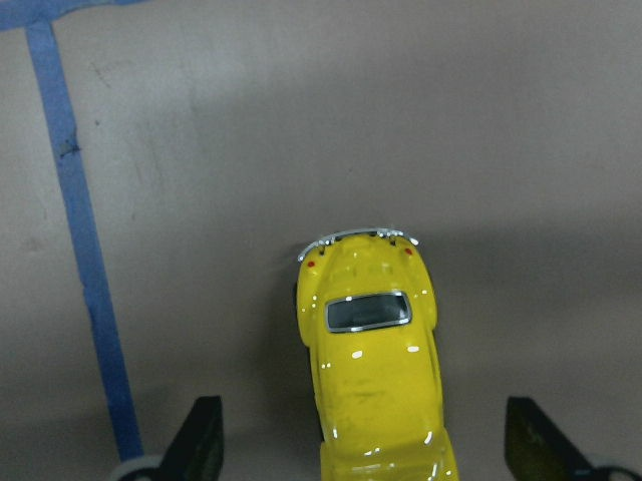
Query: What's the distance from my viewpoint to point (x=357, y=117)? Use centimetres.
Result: approx. 16.6cm
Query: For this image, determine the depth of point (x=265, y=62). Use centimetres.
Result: approx. 16.5cm
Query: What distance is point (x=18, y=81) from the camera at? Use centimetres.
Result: approx. 16.9cm
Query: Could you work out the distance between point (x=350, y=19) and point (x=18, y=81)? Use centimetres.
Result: approx. 12.3cm
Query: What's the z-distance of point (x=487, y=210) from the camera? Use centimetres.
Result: approx. 16.8cm
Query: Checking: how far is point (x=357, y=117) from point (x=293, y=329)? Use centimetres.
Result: approx. 8.3cm
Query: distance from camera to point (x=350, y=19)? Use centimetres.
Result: approx. 16.2cm
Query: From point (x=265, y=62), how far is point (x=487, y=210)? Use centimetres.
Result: approx. 9.6cm
